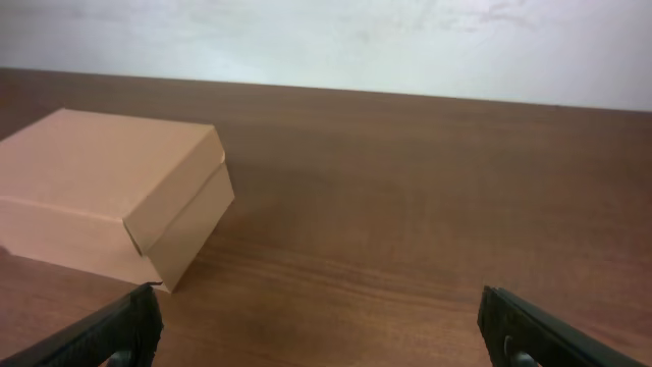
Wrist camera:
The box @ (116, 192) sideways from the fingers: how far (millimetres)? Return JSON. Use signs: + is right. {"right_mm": -164}
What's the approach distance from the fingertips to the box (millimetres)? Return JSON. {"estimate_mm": 160}
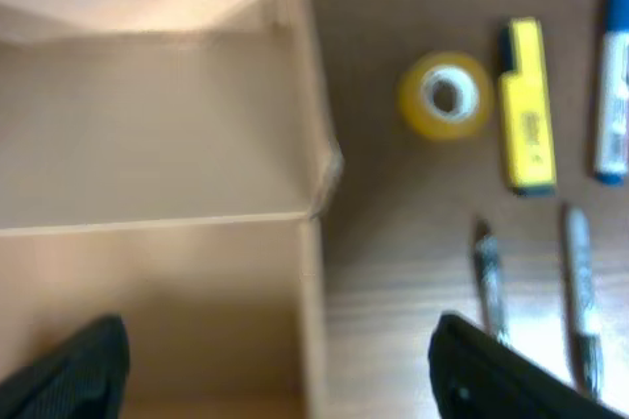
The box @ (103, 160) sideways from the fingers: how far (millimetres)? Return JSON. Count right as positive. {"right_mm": -92}
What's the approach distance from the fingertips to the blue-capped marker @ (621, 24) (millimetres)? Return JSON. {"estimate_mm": 232}
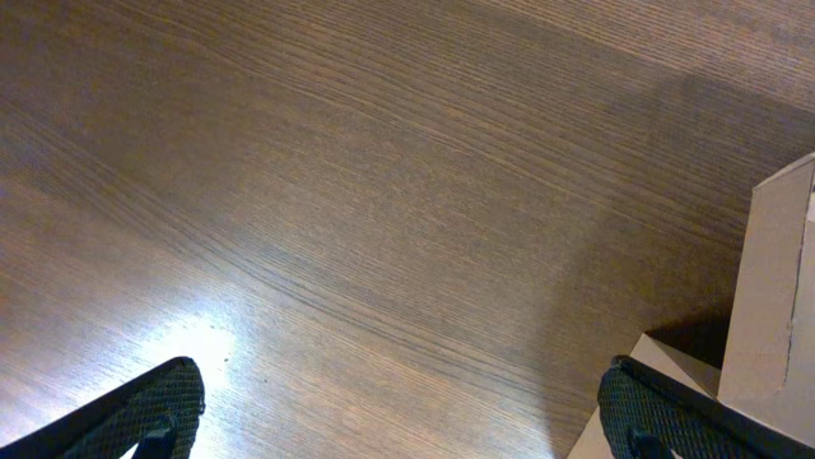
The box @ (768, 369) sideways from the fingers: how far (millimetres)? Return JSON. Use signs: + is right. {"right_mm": 162}
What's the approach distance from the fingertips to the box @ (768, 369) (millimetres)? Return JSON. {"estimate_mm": 67}
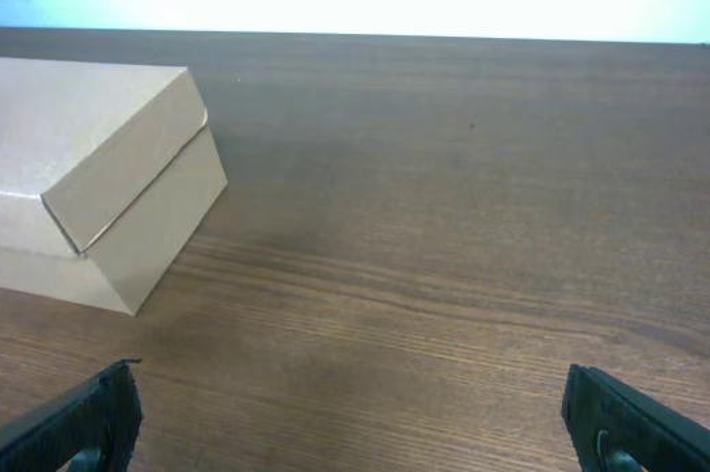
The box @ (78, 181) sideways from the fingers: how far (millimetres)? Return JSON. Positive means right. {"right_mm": -140}
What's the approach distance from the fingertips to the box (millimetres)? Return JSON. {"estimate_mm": 136}
